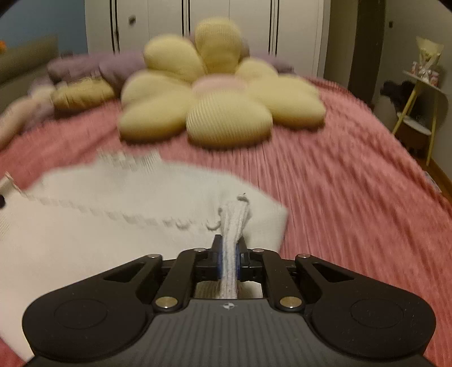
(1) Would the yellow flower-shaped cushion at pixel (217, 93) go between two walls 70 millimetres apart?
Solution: no
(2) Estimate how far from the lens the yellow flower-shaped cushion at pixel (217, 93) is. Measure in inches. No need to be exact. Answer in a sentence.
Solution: The estimated depth of the yellow flower-shaped cushion at pixel (217, 93) from the camera is 15 inches.
